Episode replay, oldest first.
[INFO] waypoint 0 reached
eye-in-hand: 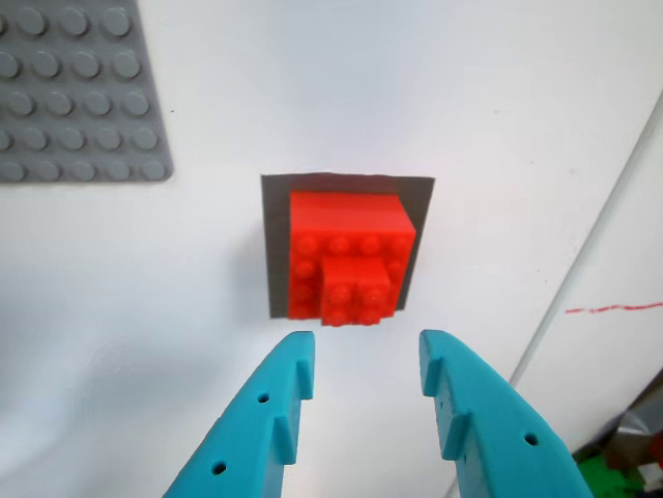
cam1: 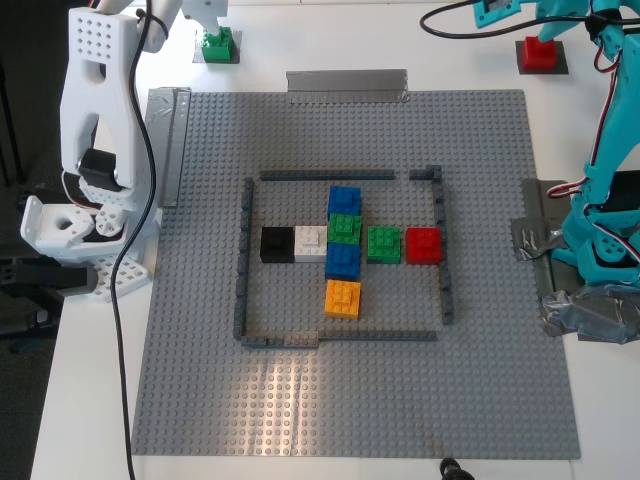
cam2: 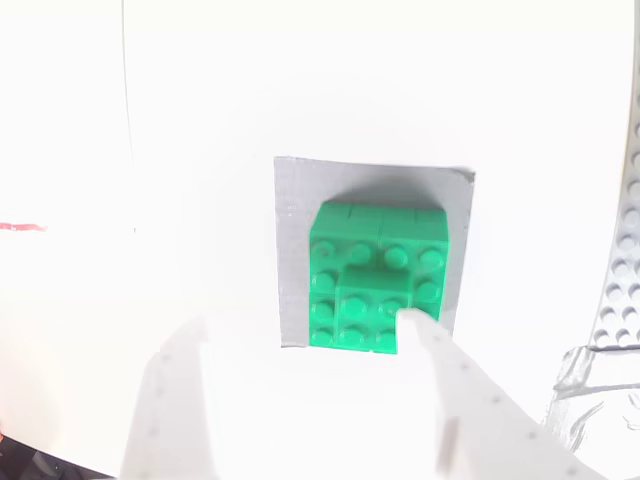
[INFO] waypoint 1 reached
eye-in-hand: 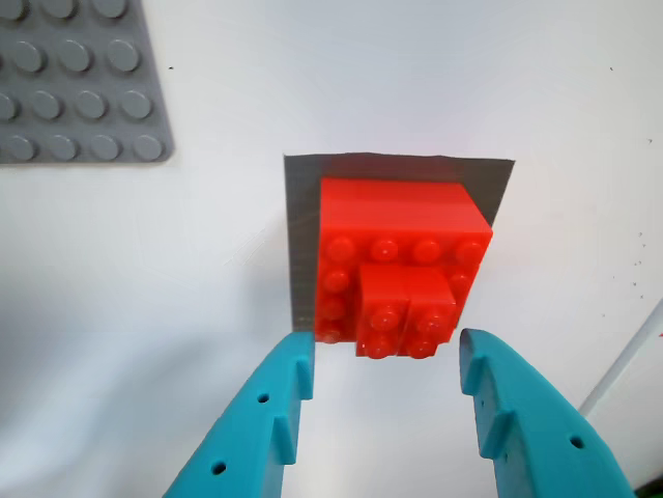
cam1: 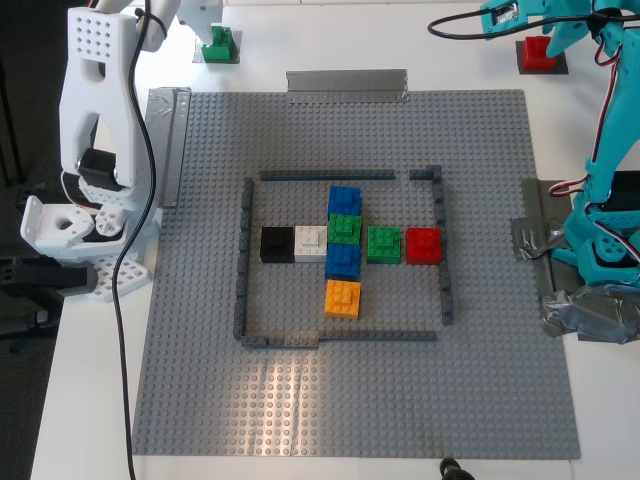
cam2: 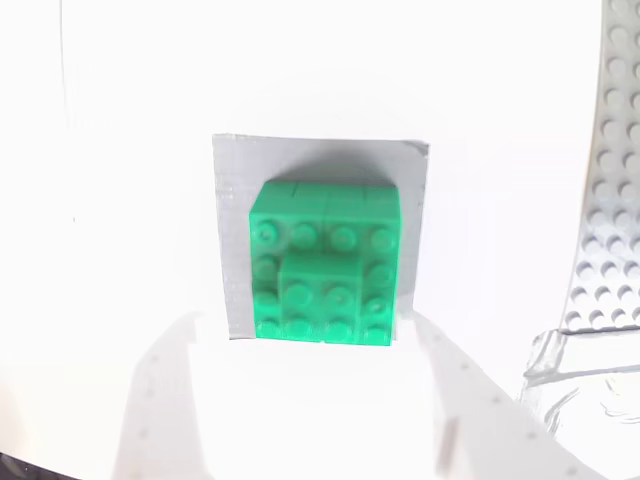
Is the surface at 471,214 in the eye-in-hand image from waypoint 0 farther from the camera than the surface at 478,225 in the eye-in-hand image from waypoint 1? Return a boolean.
true
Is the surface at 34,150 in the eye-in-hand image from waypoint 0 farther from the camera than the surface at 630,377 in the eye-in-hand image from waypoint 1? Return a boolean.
false
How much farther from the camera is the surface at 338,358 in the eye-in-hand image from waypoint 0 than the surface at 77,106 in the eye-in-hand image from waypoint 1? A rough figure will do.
8 centimetres
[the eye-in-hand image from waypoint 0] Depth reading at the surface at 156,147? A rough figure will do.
9 centimetres
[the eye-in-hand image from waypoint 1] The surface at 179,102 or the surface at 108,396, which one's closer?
the surface at 179,102
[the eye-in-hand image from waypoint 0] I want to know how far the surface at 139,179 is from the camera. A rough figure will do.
9 centimetres
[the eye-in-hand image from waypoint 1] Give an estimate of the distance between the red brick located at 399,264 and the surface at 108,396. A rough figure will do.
11 centimetres
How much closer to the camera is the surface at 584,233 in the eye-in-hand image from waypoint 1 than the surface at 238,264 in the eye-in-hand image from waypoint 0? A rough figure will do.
2 centimetres
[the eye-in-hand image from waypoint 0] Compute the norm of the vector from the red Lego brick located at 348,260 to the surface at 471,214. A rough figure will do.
5 centimetres
